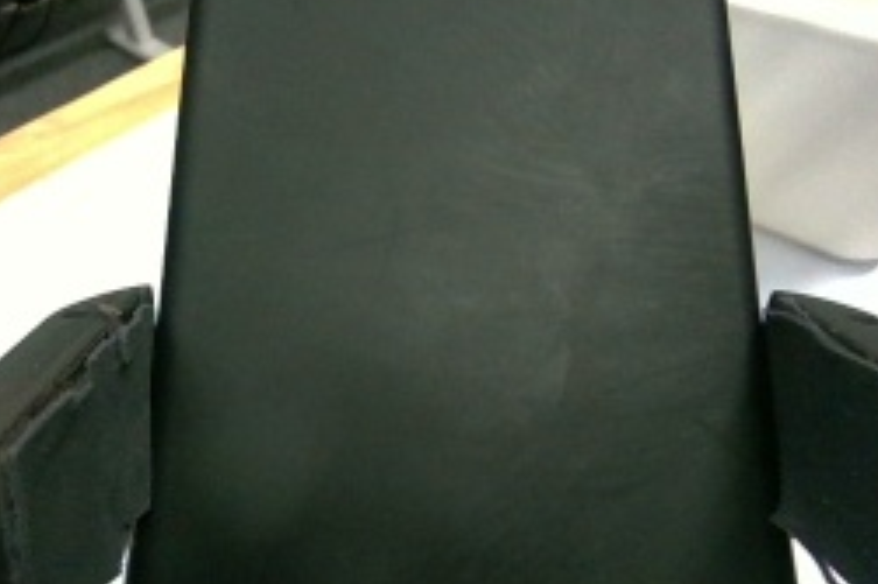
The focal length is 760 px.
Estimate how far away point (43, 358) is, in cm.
7.7
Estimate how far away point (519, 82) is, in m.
0.093
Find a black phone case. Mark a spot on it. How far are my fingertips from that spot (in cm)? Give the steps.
Where the fingertips would meet: pixel (454, 352), depth ≈ 11.2 cm
Black phone case: pixel (459, 540), depth ≈ 8.0 cm
Ahead = object depth - fingertip depth = 8.0 - 11.2 = -3.2 cm
Right of the fingertips ≈ -0.2 cm
Down from the fingertips ≈ 1.8 cm
Distance = √(ahead² + right² + down²) = √((-3.2)² + (-0.2)² + 1.8²) = 3.7 cm
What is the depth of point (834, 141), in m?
0.270
